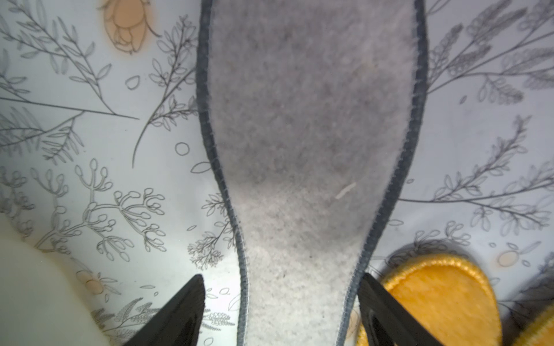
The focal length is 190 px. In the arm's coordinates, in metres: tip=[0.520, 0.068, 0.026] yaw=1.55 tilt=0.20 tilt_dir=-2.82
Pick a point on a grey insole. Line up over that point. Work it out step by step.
Grey insole: at (311, 120)
Going straight down, the gripper lands at: (280, 274)
Offset right in the image: about 0.011 m
Offset up in the image: about 0.073 m
Image right, in the arm's axes = (cos(yaw), sin(yaw)) = (cos(1.55), sin(1.55)) = (0.021, 1.000)
Image up, in the arm's axes = (-sin(yaw), cos(yaw)) = (-1.000, 0.021)
Move = offset right * image right + offset up * image up = 0.011 * (0.021, 1.000) + 0.073 * (-1.000, 0.021) = (-0.073, 0.013) m
Goal = tip + move = (0.520, 0.068) + (-0.073, 0.013) = (0.447, 0.081) m
Distance to move = sqrt((-0.073)^2 + 0.013^2) = 0.074 m
Lined up to begin with (within 0.02 m)? 0.074 >= 0.02, so no
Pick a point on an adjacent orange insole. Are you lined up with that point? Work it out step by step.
Adjacent orange insole: at (434, 300)
Going straight down, the gripper lands at: (280, 274)
Offset right in the image: about 0.074 m
Offset up in the image: about -0.004 m
Image right, in the arm's axes = (cos(yaw), sin(yaw)) = (cos(1.55), sin(1.55)) = (0.021, 1.000)
Image up, in the arm's axes = (-sin(yaw), cos(yaw)) = (-1.000, 0.021)
Move = offset right * image right + offset up * image up = 0.074 * (0.021, 1.000) + (-0.004) * (-1.000, 0.021) = (0.006, 0.074) m
Goal = tip + move = (0.520, 0.068) + (0.006, 0.074) = (0.526, 0.142) m
Distance to move = sqrt(0.006^2 + 0.074^2) = 0.074 m
Lined up (within 0.02 m)? 0.074 >= 0.02, so no
